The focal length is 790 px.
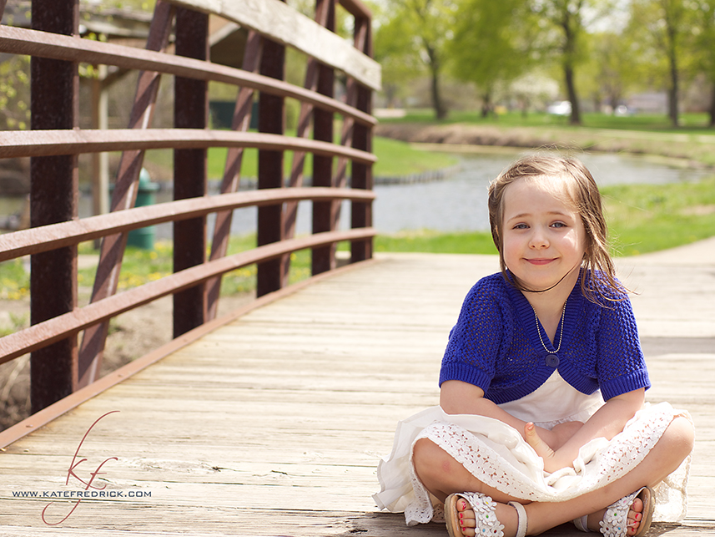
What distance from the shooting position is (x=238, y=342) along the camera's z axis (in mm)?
3314

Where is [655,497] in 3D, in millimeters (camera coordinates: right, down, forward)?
(647, 497, 1721)

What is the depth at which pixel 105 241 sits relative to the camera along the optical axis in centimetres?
273

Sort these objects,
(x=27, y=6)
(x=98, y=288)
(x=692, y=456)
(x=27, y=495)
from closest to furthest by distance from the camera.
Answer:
1. (x=27, y=495)
2. (x=692, y=456)
3. (x=98, y=288)
4. (x=27, y=6)

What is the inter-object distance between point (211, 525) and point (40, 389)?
108 cm

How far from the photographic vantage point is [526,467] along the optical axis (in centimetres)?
159

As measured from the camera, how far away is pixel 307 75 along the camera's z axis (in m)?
4.66

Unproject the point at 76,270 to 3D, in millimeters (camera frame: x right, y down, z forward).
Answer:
(-884, 5, 2482)

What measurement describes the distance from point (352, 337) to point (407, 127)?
142ft

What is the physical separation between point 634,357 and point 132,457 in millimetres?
1261

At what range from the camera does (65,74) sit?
7.73ft

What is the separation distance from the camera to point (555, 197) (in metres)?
1.72

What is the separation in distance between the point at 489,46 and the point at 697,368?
132 feet

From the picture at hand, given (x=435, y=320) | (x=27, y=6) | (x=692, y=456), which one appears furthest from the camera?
(x=27, y=6)

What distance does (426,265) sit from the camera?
233 inches

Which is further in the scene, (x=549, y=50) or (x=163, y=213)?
(x=549, y=50)

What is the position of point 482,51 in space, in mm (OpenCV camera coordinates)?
(6591, -11424, 41657)

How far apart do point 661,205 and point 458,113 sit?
4825 cm

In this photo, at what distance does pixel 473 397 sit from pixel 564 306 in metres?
0.32

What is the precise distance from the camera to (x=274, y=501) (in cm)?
180

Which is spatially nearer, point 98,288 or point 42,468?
point 42,468

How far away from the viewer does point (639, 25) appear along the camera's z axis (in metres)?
39.5

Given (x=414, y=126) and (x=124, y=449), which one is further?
(x=414, y=126)
